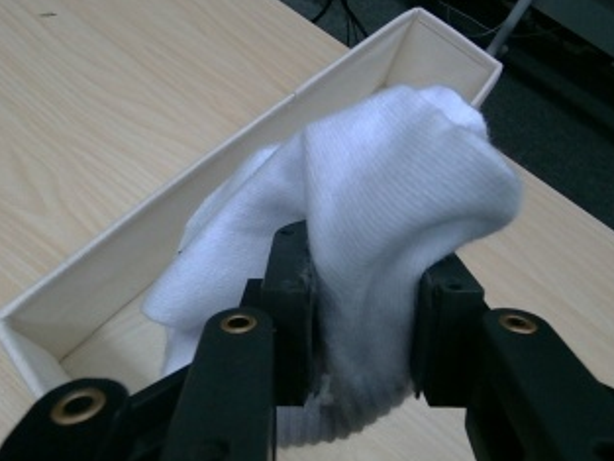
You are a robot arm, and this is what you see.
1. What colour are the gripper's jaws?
Black.
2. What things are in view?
A white sock held in a black gripper, a long open box, a wooden table, and some cables and dark flooring in the background.
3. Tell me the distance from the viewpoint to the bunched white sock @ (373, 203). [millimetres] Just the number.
82
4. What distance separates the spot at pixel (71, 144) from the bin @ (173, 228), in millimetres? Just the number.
160
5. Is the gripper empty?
No, it is holding a piece of ribbed fabric.
